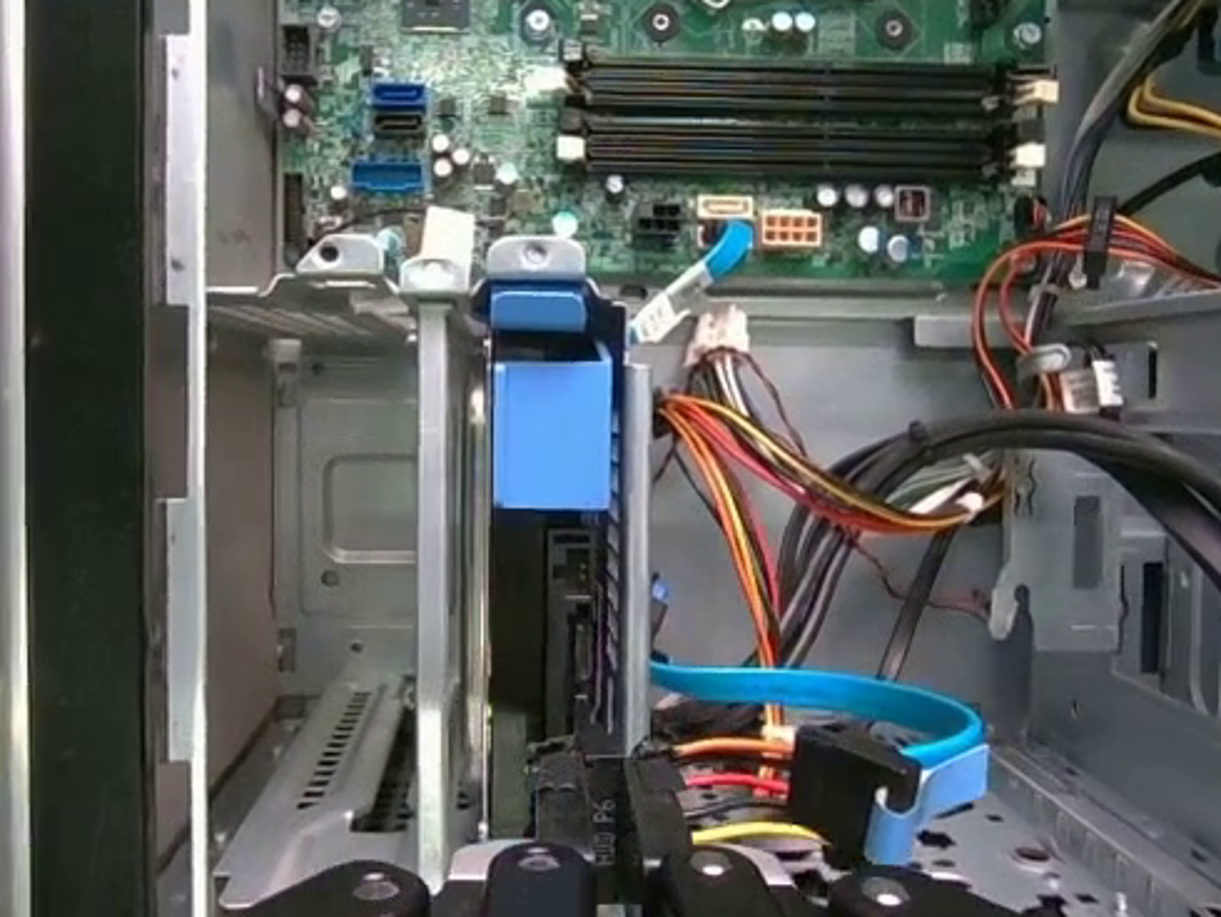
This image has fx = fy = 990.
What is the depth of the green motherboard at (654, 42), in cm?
31.9
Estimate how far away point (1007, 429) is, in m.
0.265
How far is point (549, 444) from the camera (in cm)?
17.7
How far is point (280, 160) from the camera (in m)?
0.316
